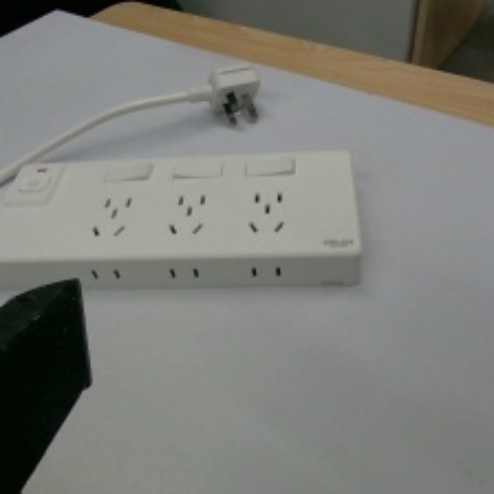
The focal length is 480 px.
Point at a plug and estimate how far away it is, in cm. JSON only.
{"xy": [234, 80], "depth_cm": 34.7}
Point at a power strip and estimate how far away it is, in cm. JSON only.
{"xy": [208, 221], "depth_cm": 26.2}
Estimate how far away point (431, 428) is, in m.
0.20
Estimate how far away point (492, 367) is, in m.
0.22
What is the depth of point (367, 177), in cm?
31.2
